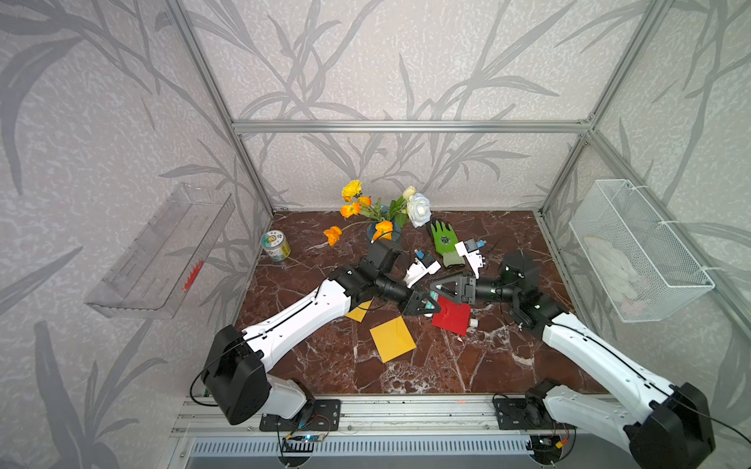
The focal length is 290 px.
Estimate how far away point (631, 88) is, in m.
0.823
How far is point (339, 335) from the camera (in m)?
0.892
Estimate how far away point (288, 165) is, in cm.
109.9
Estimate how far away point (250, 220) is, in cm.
113.2
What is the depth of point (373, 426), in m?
0.739
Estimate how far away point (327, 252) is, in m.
1.096
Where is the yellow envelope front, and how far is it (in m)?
(393, 339), 0.886 m
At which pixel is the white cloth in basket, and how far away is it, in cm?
(617, 274), 77.6 cm
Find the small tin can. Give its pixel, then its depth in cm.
(274, 242), 101.5 cm
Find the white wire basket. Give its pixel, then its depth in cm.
(650, 271), 61.9 cm
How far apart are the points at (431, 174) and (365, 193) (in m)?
0.280
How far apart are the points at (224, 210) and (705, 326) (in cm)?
115.8
